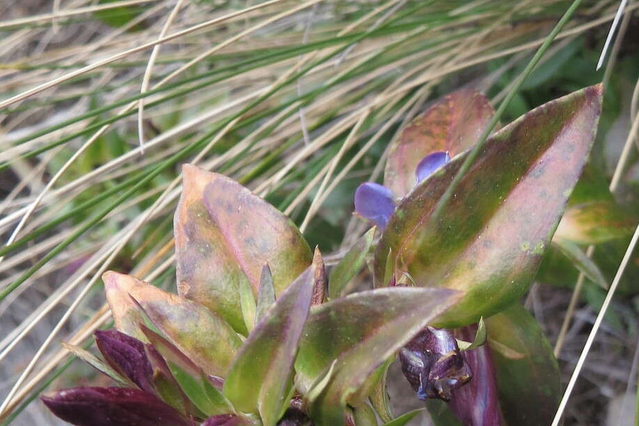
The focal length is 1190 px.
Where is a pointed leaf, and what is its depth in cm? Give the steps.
Position in the image: (493, 210)
Edge pixels: (422, 285), (599, 90)
Size in the image = √((599 - 422)² + (285 - 90)²) = 263 px
Actual size ≈ 4.4 cm
Depth = focal length · actual size / size in the image = 1190 · 4.4 / 263 = 19.9 cm
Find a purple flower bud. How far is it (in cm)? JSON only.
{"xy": [128, 421], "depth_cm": 18.0}
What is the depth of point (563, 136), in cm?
19.5
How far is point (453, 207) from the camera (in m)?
0.198
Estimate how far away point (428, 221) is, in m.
0.200
